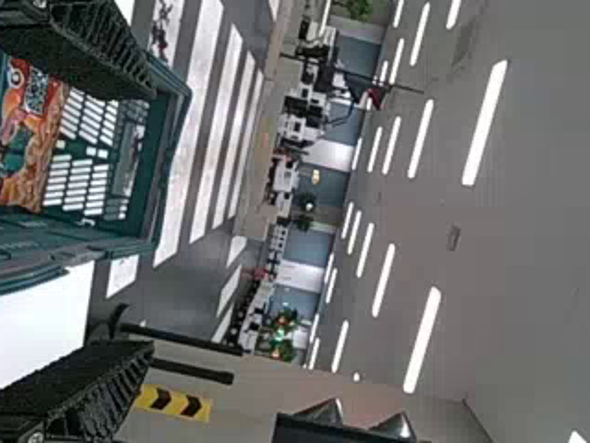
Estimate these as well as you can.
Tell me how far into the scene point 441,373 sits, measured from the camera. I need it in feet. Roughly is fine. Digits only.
12
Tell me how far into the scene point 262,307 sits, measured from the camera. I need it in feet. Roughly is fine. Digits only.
36
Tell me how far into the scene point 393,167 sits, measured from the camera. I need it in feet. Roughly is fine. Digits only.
26
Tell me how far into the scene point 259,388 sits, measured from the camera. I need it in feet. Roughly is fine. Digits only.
9
